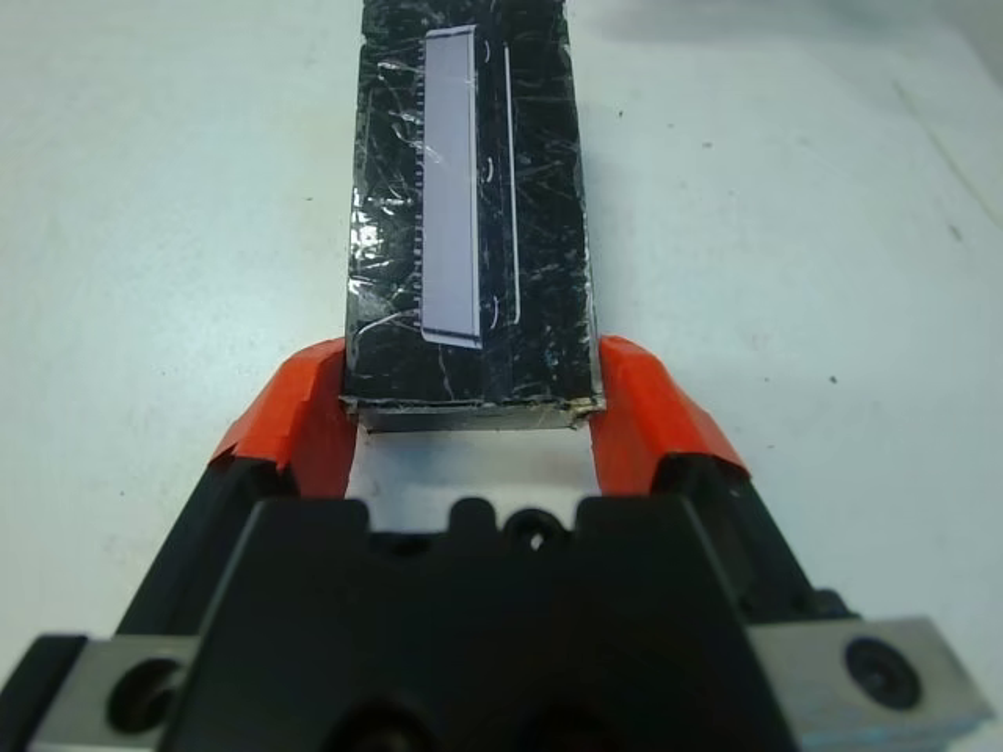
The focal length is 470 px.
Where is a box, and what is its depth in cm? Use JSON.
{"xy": [472, 321], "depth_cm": 10.8}
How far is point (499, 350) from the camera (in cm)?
10.6
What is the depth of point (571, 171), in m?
0.117
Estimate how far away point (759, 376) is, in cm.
13.7
